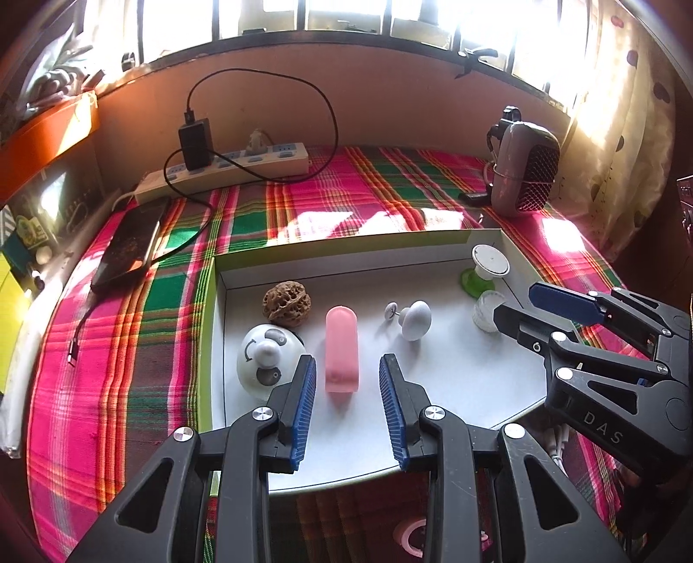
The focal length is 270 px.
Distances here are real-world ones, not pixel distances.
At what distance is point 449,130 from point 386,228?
355 millimetres

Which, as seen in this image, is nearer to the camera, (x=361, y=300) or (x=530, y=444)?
(x=530, y=444)

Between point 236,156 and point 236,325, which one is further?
point 236,156

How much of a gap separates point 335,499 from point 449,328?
13.4cm

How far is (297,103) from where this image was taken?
0.353m

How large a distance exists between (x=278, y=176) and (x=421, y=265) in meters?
0.224

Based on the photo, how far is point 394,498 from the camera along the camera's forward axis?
10.8 centimetres

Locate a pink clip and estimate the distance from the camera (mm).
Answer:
[342, 355], 139 mm

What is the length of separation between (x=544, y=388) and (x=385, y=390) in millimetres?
141

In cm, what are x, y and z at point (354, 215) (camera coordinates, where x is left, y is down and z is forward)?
(-0.9, -8.1, 26.7)

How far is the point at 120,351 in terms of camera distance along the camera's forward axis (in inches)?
5.80

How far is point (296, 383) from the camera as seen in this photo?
9.6 centimetres

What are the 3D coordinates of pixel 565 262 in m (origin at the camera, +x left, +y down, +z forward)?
(-0.279, -0.041, 0.254)

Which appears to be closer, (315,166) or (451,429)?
(451,429)

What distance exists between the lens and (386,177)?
34.1cm

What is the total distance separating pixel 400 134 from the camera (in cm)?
42.9

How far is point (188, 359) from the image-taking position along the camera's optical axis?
154 millimetres

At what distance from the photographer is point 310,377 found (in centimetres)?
10.3
